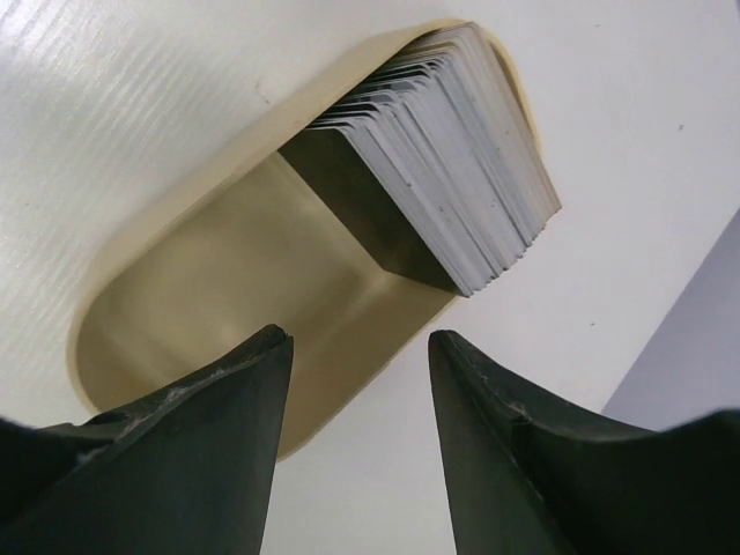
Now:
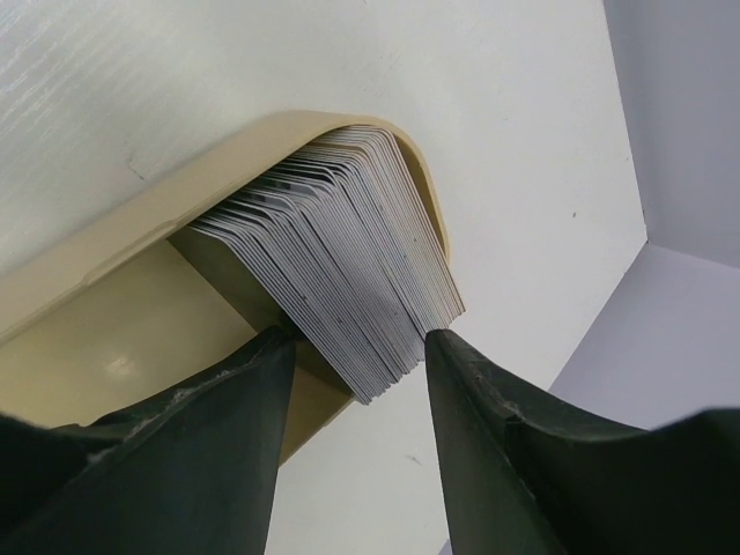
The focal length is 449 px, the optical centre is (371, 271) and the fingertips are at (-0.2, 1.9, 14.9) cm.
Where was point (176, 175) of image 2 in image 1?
[297, 94]
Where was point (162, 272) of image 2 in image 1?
[279, 186]
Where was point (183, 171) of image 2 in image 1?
[303, 90]
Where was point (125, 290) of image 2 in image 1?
[251, 202]
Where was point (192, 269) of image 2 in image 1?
[302, 183]
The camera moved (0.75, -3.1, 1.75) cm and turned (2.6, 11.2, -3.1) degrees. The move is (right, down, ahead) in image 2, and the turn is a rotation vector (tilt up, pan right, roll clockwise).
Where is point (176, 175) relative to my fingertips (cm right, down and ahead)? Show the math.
Same point in image 1: (297, 94)
Lens distortion: small
Without the rotation = (297, 94) rotated by (-2.6, -11.2, 3.1) degrees = (215, 103)
Parallax in y = 103 - 175 = -72 px
Pixels from centre = 103 - 271 = -168 px
Depth = (focal length * move down - pixels from centre * move ahead) / parallax = (449 * (-3.1) - (-168) * 1.75) / (-72) = (-1391.9 - (-294)) / (-72) = -1097.9 / (-72) = 15.2 cm
Right of the camera = (x - centre x) * depth / focal length = (176 - 371) * 15.2 / 449 = -6.6 cm
Down from the camera = (y - centre y) * depth / focal length = (175 - 271) * 15.2 / 449 = -3.2 cm
Offset = (right, down, depth) - fingertips = (-6.6, -3.2, 15.2) - (-0.2, 1.9, 14.9) = (-6.4, -5.1, 0.3) cm
If I closed now, would that point be between the fingertips? no
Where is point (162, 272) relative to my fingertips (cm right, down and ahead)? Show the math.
Same point in image 1: (279, 186)
Lens distortion: small
Without the rotation = (279, 186) rotated by (-2.6, -11.2, 3.1) degrees = (188, 195)
Parallax in y = 195 - 272 = -77 px
Pixels from centre = 195 - 271 = -76 px
Depth = (focal length * move down - pixels from centre * move ahead) / parallax = (449 * (-3.1) - (-76) * 1.75) / (-77) = (-1391.9 - (-133)) / (-77) = -1258.9 / (-77) = 16.3 cm
Right of the camera = (x - centre x) * depth / focal length = (162 - 371) * 16.3 / 449 = -7.6 cm
Down from the camera = (y - centre y) * depth / focal length = (272 - 271) * 16.3 / 449 = 0.0 cm
Offset = (right, down, depth) - fingertips = (-7.6, 0.0, 16.3) - (-0.2, 1.9, 14.9) = (-7.4, -1.9, 1.4) cm
If I closed now, would that point be between the fingertips? no
